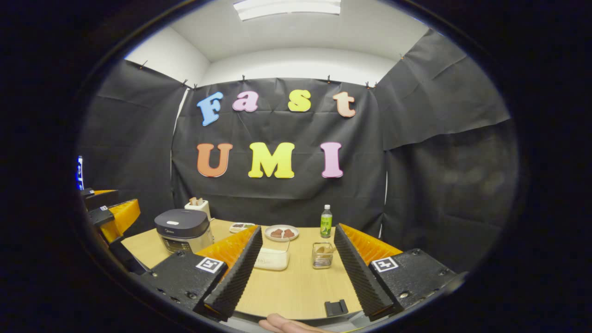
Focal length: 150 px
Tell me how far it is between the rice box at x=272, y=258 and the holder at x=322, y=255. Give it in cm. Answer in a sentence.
The holder at x=322, y=255 lies at a distance from the rice box at x=272, y=258 of about 20.7 cm.
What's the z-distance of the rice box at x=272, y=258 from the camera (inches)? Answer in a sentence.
The rice box at x=272, y=258 has a depth from the camera of 19.7 in.
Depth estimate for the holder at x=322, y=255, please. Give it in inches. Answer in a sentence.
The holder at x=322, y=255 appears at a camera distance of 18.4 in.
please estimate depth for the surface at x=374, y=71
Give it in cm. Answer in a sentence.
The surface at x=374, y=71 is at a depth of 129.8 cm.
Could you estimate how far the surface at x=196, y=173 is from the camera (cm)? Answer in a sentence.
The z-distance from the camera to the surface at x=196, y=173 is 98.8 cm.
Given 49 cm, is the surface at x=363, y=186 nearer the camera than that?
no
